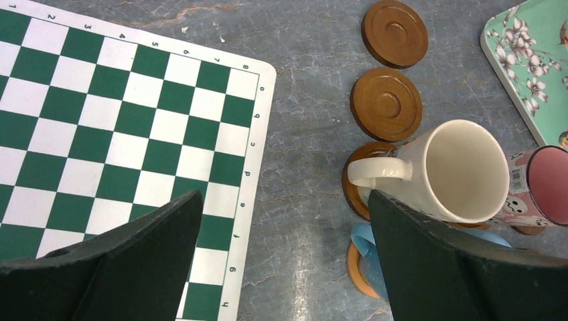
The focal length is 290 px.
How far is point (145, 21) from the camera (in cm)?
35.2
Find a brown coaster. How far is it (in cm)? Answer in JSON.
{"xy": [385, 96], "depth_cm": 41.2}
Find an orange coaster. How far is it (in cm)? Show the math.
Position in the image: (362, 281)
Edge pixels: (347, 249), (367, 295)
Size in pixels = sqrt((367 - 347)^2 + (295 - 249)^2) = 50 px
Real size: about 6.0 cm
Distance from the camera = focal length * real size / size in pixels = 290 * 6.0 / 50 = 34.8 cm
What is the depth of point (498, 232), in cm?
42.7
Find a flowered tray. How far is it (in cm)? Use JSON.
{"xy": [523, 36], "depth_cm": 51.3}
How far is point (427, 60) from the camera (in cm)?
45.2
